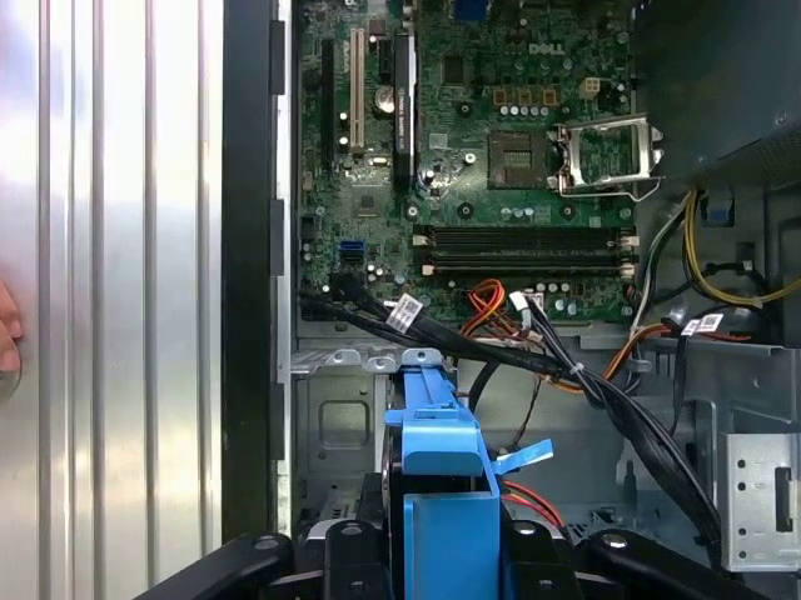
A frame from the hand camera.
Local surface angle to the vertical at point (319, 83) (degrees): 74
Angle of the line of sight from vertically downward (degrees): 2
